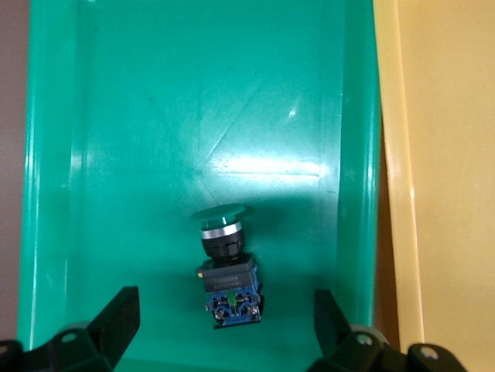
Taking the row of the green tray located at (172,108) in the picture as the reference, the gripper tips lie below it.
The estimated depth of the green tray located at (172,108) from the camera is 233 mm.
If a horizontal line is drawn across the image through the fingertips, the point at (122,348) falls below it.
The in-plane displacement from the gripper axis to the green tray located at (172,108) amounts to 48 mm to the left and 112 mm up.
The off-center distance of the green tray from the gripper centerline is 48 mm to the left.
